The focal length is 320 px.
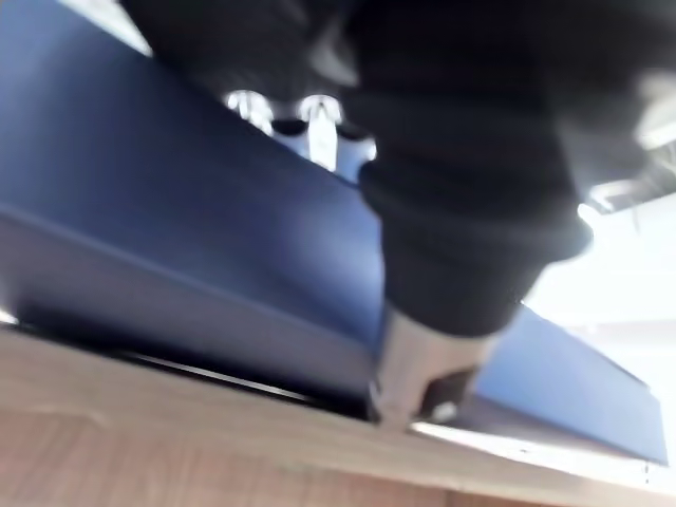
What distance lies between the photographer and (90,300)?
0.07m

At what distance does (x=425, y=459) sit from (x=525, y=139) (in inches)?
4.62

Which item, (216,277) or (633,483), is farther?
(633,483)

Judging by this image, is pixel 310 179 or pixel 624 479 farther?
pixel 624 479

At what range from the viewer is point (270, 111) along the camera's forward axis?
3.22 inches

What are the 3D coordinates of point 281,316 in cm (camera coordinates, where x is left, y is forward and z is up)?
(1.5, 7.6, -1.3)

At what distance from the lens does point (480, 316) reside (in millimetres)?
61

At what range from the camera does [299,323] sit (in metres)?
0.08

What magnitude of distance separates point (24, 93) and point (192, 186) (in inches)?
1.34

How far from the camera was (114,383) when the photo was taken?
0.08m

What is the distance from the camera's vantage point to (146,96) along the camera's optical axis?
0.07m

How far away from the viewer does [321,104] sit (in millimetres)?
78

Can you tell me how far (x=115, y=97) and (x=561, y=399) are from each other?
183 mm

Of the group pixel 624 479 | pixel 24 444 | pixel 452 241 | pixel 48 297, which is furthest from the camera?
pixel 624 479

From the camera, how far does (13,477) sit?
0.09 meters

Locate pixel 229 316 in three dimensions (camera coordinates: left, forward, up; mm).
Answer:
(28, 76, -13)

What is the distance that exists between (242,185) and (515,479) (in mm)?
162
